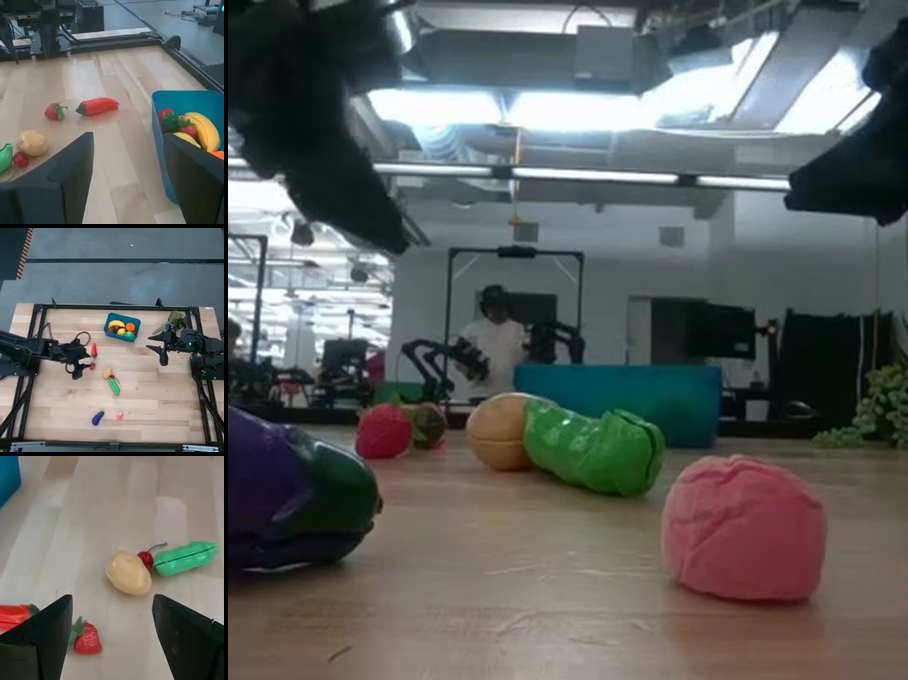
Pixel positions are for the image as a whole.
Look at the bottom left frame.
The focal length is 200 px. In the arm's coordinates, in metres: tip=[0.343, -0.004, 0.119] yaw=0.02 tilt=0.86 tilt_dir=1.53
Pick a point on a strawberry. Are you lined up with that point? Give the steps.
Strawberry: at (88, 639)
Where the gripper would land if it went straight down: (94, 639)
Error right in the image: about -0.007 m
Error up in the image: about 0.000 m
Image right, in the arm's axes = (cos(yaw), sin(yaw)) = (cos(0.02), sin(0.02)) = (1.000, 0.020)
Image up, in the arm's axes = (-sin(yaw), cos(yaw)) = (-0.020, 1.000)
Move = error right * image right + error up * image up = -0.007 * (1.000, 0.020) + 0.000 * (-0.020, 1.000) = (-0.007, 0.000) m
Goal = tip + move = (0.343, -0.004) + (-0.007, 0.000) = (0.336, -0.004) m
Distance to move = sqrt((-0.007)^2 + 0.000^2) = 0.007 m
Lined up (within 0.02 m)? 0.007 < 0.02, so yes
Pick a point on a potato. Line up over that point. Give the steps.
Potato: at (129, 572)
Where the gripper would land if it went straight down: (94, 639)
Error right in the image: about 0.037 m
Error up in the image: about 0.069 m
Image right, in the arm's axes = (cos(yaw), sin(yaw)) = (cos(0.02), sin(0.02)) = (1.000, 0.020)
Image up, in the arm's axes = (-sin(yaw), cos(yaw)) = (-0.020, 1.000)
Move = error right * image right + error up * image up = 0.037 * (1.000, 0.020) + 0.069 * (-0.020, 1.000) = (0.036, 0.070) m
Goal = tip + move = (0.343, -0.004) + (0.036, 0.070) = (0.379, 0.066) m
Distance to move = sqrt(0.036^2 + 0.070^2) = 0.079 m
Lined up before moving (within 0.02 m)? 0.079 >= 0.02, so no
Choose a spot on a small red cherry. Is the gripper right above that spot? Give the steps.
Small red cherry: at (146, 558)
Where the gripper would land if it went straight down: (94, 639)
Error right in the image: about 0.064 m
Error up in the image: about 0.097 m
Image right, in the arm's axes = (cos(yaw), sin(yaw)) = (cos(0.02), sin(0.02)) = (1.000, 0.020)
Image up, in the arm's axes = (-sin(yaw), cos(yaw)) = (-0.020, 1.000)
Move = error right * image right + error up * image up = 0.064 * (1.000, 0.020) + 0.097 * (-0.020, 1.000) = (0.062, 0.098) m
Goal = tip + move = (0.343, -0.004) + (0.062, 0.098) = (0.405, 0.094) m
Distance to move = sqrt(0.062^2 + 0.098^2) = 0.116 m
Lined up (within 0.02 m)? 0.116 >= 0.02, so no
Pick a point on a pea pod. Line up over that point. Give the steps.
Pea pod: at (185, 558)
Where the gripper would land if it went straight down: (94, 639)
Error right in the image: about 0.109 m
Error up in the image: about 0.093 m
Image right, in the arm's axes = (cos(yaw), sin(yaw)) = (cos(0.02), sin(0.02)) = (1.000, 0.020)
Image up, in the arm's axes = (-sin(yaw), cos(yaw)) = (-0.020, 1.000)
Move = error right * image right + error up * image up = 0.109 * (1.000, 0.020) + 0.093 * (-0.020, 1.000) = (0.107, 0.095) m
Goal = tip + move = (0.343, -0.004) + (0.107, 0.095) = (0.450, 0.091) m
Distance to move = sqrt(0.107^2 + 0.095^2) = 0.143 m
Lined up before moving (within 0.02 m)? 0.143 >= 0.02, so no
